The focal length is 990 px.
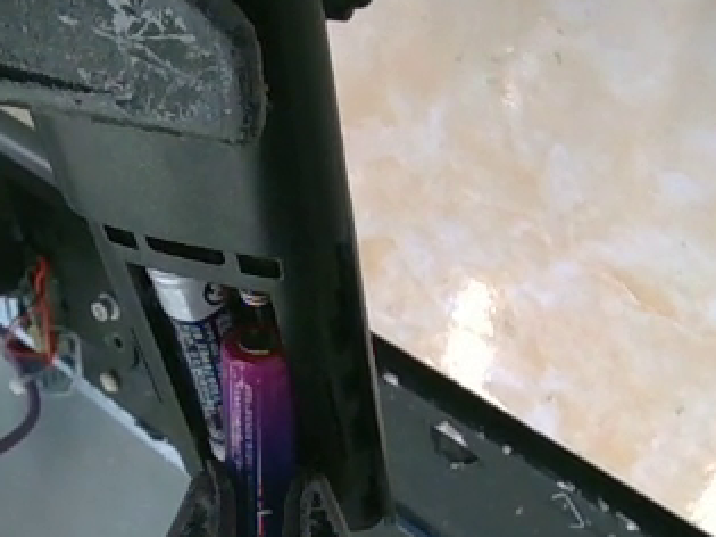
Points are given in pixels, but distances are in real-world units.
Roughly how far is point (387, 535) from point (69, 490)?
0.881ft

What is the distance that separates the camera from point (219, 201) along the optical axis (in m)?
0.110

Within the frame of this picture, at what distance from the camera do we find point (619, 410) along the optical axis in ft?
0.975

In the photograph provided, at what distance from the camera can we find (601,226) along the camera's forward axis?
0.907 feet

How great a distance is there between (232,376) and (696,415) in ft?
0.621

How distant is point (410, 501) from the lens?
0.372 m

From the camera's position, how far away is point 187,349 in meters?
0.136

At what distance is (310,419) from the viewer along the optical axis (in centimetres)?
13.4

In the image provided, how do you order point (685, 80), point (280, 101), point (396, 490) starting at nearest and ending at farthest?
point (280, 101) → point (685, 80) → point (396, 490)

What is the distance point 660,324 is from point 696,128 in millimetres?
57

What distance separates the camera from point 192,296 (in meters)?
0.128

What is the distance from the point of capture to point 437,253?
1.046 ft

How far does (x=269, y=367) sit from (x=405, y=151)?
191 millimetres

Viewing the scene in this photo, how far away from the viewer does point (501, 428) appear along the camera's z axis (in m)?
0.332

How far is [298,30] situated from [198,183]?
0.023 meters

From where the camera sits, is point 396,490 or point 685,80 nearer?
point 685,80

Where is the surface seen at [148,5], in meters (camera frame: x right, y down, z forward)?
(-0.018, -0.022, 0.085)

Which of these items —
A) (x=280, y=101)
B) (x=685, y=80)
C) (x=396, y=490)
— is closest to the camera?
(x=280, y=101)

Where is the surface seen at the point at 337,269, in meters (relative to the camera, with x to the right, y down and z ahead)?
(-0.003, 0.000, 0.118)

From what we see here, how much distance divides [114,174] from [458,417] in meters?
0.242

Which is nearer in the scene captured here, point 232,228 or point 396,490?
point 232,228

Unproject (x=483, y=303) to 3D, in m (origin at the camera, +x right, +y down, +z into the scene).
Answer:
(0.039, 0.012, 0.315)
